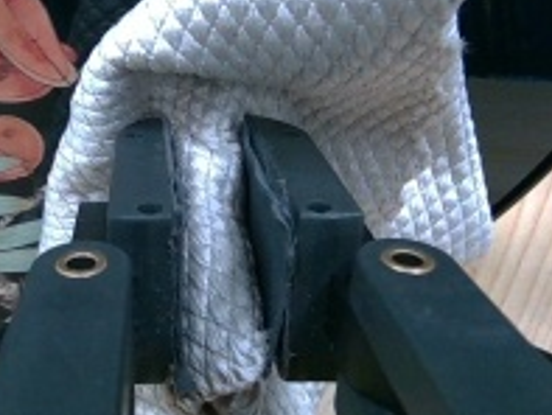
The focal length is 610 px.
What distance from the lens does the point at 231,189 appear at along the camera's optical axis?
9.7 cm

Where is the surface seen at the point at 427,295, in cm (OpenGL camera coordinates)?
(1.6, -0.9, -6.9)

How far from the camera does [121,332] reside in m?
0.059

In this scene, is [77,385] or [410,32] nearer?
[77,385]

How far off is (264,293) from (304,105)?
0.109ft

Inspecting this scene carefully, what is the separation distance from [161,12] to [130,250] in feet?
0.117

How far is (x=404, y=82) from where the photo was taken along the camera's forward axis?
0.100m

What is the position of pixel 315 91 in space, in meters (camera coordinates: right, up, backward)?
(0.006, 0.019, -0.100)

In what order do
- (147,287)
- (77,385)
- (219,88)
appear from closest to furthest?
(77,385) → (147,287) → (219,88)

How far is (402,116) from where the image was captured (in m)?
0.107

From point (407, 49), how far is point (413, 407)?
0.054 metres

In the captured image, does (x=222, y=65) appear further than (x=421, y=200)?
No

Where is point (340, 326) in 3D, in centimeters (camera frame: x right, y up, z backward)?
(0.8, -1.5, -8.1)

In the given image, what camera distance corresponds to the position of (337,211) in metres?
0.078

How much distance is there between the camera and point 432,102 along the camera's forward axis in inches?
4.12

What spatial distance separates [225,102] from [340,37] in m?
0.020

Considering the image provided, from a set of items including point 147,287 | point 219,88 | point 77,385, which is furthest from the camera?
point 219,88

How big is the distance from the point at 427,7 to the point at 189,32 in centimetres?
3.4

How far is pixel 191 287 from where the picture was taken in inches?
3.42

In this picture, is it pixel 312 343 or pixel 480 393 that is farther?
pixel 312 343

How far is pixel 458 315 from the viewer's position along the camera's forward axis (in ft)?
0.215

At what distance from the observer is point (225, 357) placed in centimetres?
8.5
